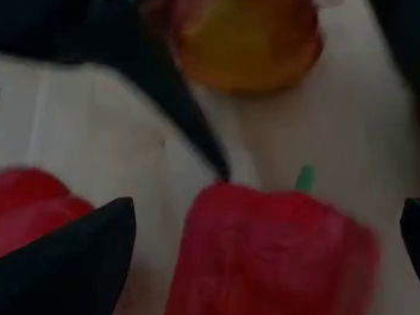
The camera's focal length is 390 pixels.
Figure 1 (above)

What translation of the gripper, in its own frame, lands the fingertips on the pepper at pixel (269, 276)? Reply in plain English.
Expressed in the hand's own frame, the displacement to the pepper at pixel (269, 276) is 1 mm left, 21 mm down and 1 mm back.

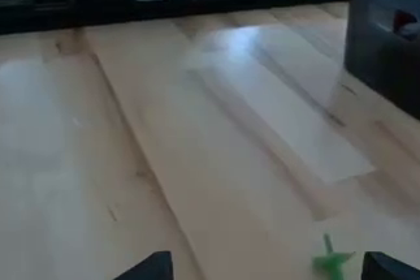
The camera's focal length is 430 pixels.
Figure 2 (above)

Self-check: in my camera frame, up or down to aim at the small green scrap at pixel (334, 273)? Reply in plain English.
For the fingers to point right at the small green scrap at pixel (334, 273), the wrist-cam view says move down.

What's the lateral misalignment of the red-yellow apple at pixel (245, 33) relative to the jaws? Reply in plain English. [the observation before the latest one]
For the fingers to line up with the red-yellow apple at pixel (245, 33), the hand should shift 6 mm left.

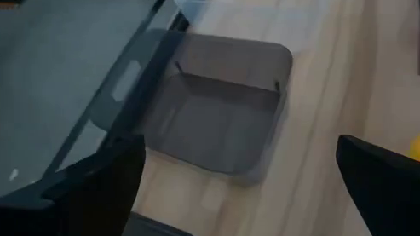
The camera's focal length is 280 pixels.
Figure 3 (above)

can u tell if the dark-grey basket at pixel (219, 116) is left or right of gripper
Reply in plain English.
The dark-grey basket at pixel (219, 116) is positioned to the gripper's left.

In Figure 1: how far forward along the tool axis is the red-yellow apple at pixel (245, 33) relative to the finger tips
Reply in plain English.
The gripper's remaining advance to be level with the red-yellow apple at pixel (245, 33) is 103 mm.

